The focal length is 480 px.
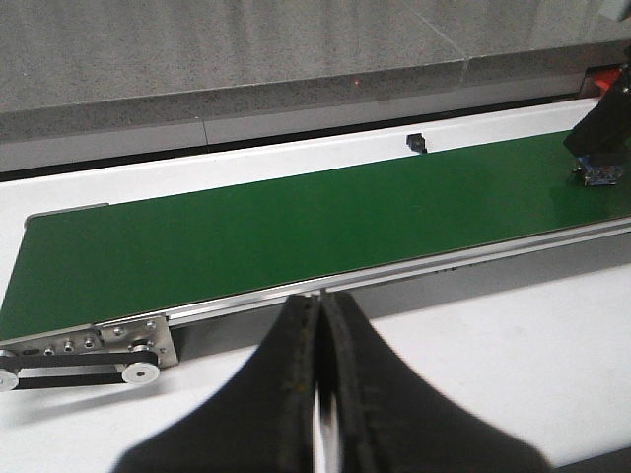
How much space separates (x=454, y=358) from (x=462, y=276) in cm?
9.9

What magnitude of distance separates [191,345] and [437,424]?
0.405 metres

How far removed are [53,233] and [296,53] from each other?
0.410 m

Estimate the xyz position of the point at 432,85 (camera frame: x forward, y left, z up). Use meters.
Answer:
(0.684, -0.163, 0.182)

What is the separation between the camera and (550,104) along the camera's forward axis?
0.759 metres

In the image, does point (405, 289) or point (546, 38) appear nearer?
point (405, 289)

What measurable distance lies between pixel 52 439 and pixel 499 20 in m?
0.806

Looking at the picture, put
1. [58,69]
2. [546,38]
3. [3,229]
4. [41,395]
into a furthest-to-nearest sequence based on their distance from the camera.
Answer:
1. [546,38]
2. [58,69]
3. [3,229]
4. [41,395]

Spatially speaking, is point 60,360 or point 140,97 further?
point 140,97

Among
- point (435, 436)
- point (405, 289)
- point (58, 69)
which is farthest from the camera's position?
point (58, 69)

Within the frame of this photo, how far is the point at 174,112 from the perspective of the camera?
2.063 feet

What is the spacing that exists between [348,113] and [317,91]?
66 millimetres

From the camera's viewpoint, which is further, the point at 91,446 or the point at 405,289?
the point at 405,289

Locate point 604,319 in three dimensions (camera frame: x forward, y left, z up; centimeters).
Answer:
(44.5, -26.3, -9.6)

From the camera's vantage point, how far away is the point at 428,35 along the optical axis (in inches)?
29.00

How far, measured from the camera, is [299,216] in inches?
18.29

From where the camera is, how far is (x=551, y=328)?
439 millimetres

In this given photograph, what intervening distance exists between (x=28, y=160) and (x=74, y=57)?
0.173m

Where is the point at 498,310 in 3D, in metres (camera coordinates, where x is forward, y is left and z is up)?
(0.456, -0.171, -0.090)

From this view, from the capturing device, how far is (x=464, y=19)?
791mm

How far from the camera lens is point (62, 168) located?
649 mm

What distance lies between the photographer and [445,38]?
72.8 centimetres

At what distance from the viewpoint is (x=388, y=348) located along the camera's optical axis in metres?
0.090
